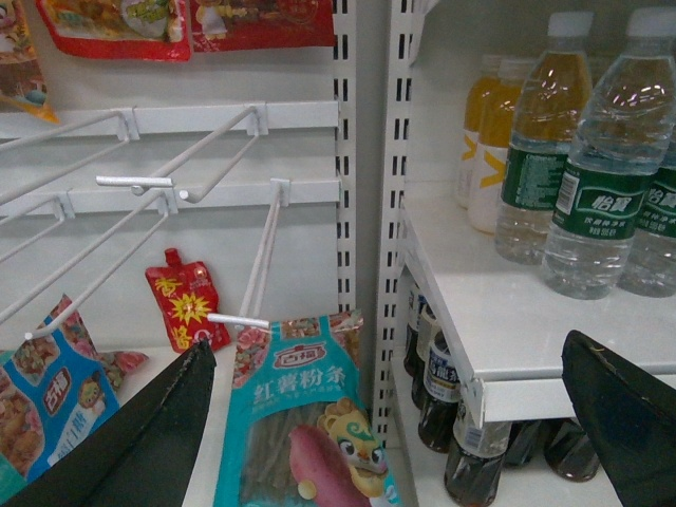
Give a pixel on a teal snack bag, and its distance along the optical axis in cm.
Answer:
(318, 424), 48.8 cm

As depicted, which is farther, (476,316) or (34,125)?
(34,125)

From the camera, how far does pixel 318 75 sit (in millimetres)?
508

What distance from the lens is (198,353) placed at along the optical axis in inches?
3.59

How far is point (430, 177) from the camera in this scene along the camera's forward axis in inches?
23.09

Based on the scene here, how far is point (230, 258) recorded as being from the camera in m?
0.61

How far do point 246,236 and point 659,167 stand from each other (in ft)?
1.55

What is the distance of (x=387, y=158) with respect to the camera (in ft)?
1.87

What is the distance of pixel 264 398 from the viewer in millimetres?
544

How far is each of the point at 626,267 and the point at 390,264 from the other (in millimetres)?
333

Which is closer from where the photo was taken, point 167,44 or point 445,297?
point 445,297

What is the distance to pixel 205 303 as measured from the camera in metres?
0.63

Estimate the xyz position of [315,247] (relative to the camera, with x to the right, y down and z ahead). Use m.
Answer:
(-0.047, -0.027, 0.629)

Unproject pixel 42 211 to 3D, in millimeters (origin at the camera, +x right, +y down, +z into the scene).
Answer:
(-380, -68, 529)

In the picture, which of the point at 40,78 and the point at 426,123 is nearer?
the point at 40,78

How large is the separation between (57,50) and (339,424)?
517mm

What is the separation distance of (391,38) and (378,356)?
490 mm

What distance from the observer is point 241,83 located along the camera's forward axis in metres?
0.50
